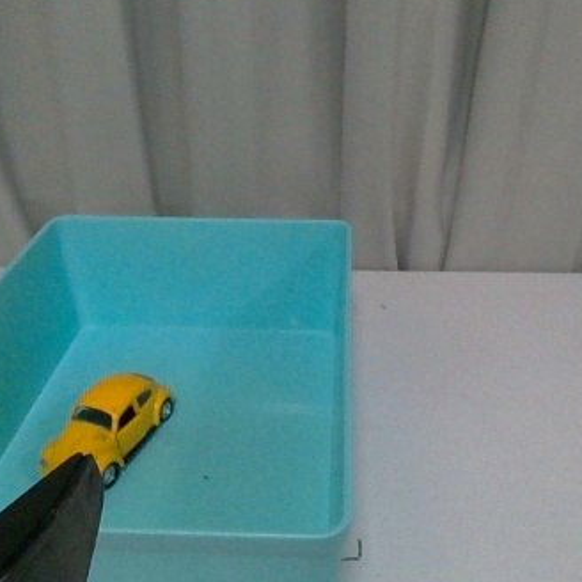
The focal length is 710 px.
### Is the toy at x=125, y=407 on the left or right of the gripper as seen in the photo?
left

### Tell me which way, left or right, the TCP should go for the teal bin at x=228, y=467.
left

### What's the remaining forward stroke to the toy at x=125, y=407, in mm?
272

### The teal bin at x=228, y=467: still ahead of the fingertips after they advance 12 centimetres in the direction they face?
Yes.

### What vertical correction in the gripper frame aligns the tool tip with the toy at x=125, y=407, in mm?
down: 201

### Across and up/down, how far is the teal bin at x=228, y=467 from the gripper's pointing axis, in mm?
left: 63 / down: 249

